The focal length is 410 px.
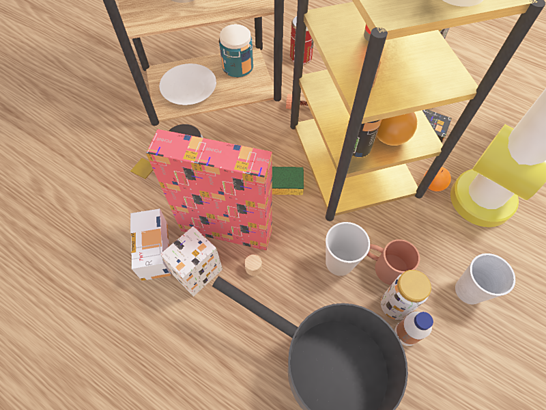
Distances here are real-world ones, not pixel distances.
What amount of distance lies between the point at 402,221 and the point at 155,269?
0.558 meters

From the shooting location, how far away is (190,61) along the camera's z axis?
1186 millimetres

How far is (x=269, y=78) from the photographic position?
45.34 inches

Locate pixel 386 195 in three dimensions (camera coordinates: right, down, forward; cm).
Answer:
(26.8, -2.3, 95.8)

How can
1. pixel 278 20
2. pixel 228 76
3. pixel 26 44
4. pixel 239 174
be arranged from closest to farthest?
pixel 239 174, pixel 278 20, pixel 228 76, pixel 26 44

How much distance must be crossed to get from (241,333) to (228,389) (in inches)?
4.14

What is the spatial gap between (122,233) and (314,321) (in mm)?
473

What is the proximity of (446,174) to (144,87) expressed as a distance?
734mm

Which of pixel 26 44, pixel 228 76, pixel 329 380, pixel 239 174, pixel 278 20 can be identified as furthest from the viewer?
pixel 26 44

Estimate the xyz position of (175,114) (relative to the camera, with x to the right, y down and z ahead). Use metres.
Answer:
(-0.262, -0.242, 1.087)

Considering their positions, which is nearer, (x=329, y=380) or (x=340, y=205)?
(x=329, y=380)

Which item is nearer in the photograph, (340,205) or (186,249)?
(186,249)

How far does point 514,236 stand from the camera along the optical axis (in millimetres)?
923

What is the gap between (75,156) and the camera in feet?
3.373

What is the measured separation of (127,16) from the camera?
87.9cm

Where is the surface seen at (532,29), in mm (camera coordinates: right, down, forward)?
(810, -548, 1268)

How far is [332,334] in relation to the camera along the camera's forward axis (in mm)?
812

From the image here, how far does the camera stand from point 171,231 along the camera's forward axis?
3.037ft

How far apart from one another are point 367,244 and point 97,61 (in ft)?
3.099

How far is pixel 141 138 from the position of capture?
1.056m

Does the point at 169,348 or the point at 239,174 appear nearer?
the point at 239,174

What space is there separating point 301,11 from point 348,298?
1.895 feet

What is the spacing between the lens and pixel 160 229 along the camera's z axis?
33.32 inches
